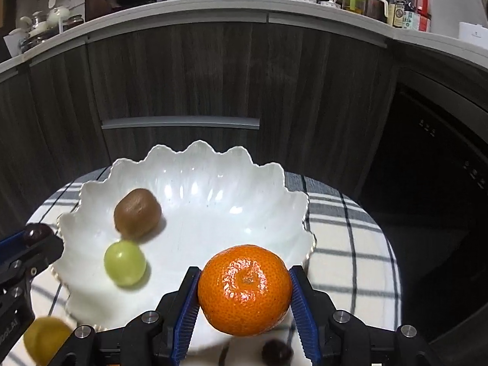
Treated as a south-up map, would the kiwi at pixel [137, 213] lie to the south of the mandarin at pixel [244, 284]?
Yes
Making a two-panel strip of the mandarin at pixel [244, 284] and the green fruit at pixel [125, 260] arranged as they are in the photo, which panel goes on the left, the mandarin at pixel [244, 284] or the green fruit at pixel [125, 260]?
The green fruit
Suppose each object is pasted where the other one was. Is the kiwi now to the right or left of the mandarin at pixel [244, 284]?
Right
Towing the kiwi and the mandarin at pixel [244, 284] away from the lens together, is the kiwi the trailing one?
No
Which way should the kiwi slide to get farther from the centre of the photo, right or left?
Left
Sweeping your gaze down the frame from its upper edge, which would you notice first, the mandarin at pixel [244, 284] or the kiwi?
The kiwi
